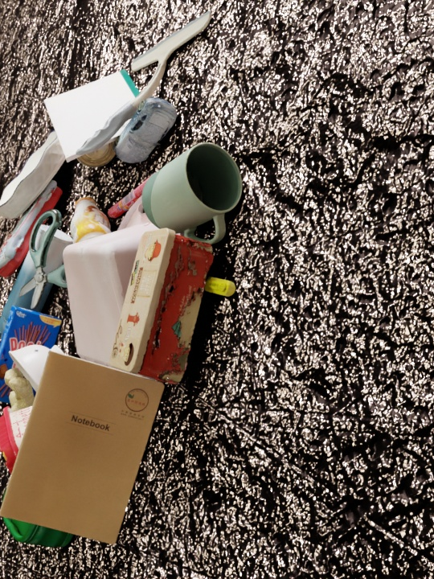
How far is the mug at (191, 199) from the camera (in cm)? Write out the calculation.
Endpoints: (213, 143), (175, 231)
Real size ~ 11.5 cm
Apparent size = sqrt((213 - 175)**2 + (231 - 143)**2) = 96 px
Focal length ~ 740 px
Distance from the camera = focal length * real size / apparent size = 740 * 11.5 / 96 = 88.6 cm
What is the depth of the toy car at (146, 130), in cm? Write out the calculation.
Endpoints: (167, 101), (121, 160)
Real size ~ 10.9 cm
Apparent size = sqrt((167 - 121)**2 + (160 - 101)**2) = 75 px
Distance from the camera = focal length * real size / apparent size = 740 * 10.9 / 75 = 107.5 cm
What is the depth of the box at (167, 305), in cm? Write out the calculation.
Endpoints: (179, 234), (144, 376)
Real size ~ 17.0 cm
Apparent size = sqrt((179 - 144)**2 + (376 - 234)**2) = 146 px
Distance from the camera = focal length * real size / apparent size = 740 * 17.0 / 146 = 86.2 cm
